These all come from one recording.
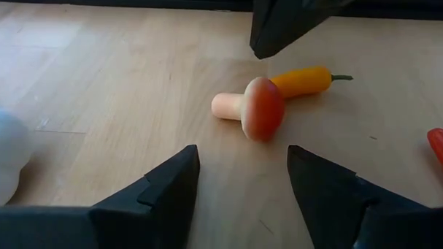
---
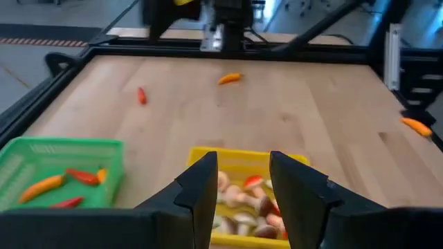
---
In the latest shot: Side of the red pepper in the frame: left.
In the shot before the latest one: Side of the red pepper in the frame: right.
